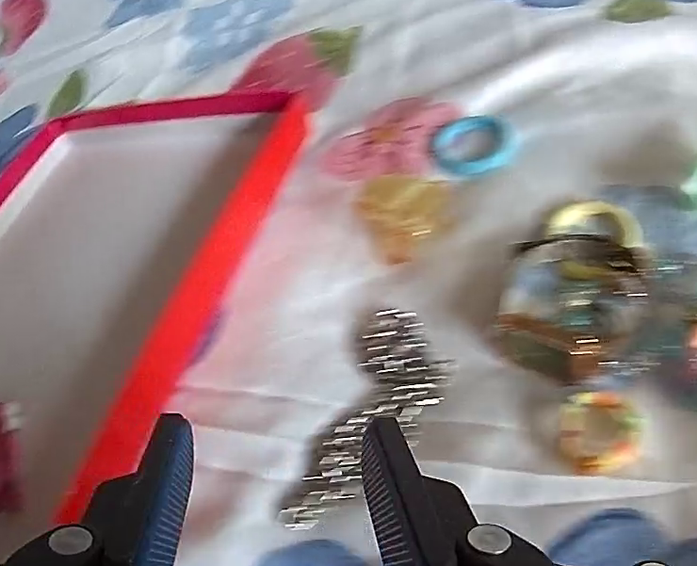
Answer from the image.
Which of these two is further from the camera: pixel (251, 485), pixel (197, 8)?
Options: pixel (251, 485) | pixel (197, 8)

pixel (197, 8)

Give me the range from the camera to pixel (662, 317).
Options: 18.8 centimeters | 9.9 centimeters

18.8 centimeters

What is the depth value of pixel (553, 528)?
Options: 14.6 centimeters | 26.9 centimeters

14.6 centimeters

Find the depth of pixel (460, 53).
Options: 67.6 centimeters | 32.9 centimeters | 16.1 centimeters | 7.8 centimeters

32.9 centimeters

